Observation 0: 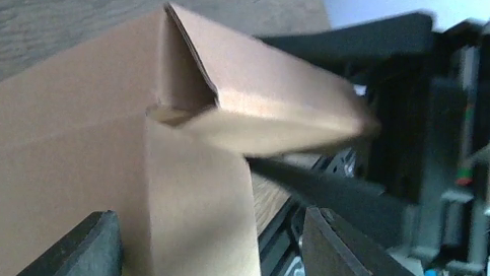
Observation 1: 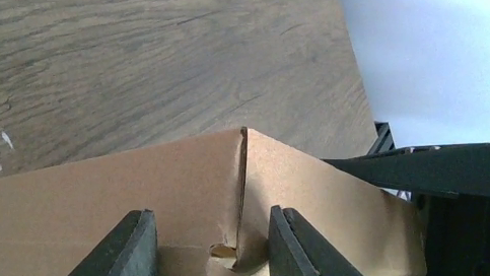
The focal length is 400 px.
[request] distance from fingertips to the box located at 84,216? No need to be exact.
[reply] Measured at the fingertips, my distance to the box located at 84,216 is 56mm.
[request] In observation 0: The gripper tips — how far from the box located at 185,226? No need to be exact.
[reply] Distance from the fingertips to the box located at 185,226: 15mm.
